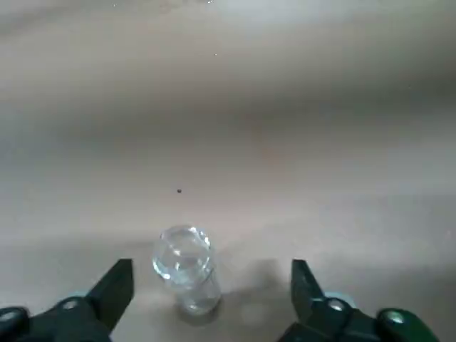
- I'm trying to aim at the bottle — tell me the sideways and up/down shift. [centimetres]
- In the plane perpendicular to the gripper's axis, the tool must move to align with the bottle by 1.9 cm left and 0.2 cm up.
